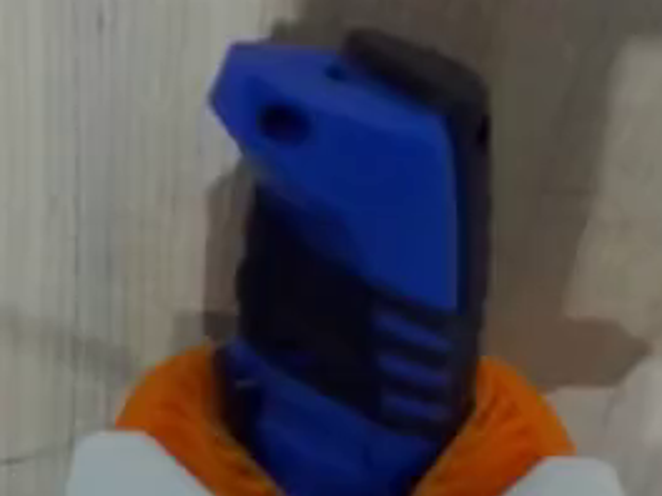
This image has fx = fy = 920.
(1) Would you say the surface at (445, 442) sits under 10 inches away from the camera?
Solution: Yes.
(2) Give the depth of the surface at (643, 166) relative to the camera. Reply in plain English.
Solution: The camera is 7.1 inches from the surface at (643, 166).
(3) Compared with the surface at (68, 419), is the surface at (497, 437) closer to the camera?
Solution: Yes.
(4) At what distance from the camera does the surface at (277, 389) appear? Reply in plain English.
Solution: 6.7 inches from the camera.
(5) How far off is the surface at (545, 291) from whoever took this picture? Reply in plain English.
Solution: Close to 7.7 inches.
(6) How far does the surface at (457, 53) lie from the point of view of this shot? Reply in plain English.
Solution: The surface at (457, 53) sits about 6.9 inches away.
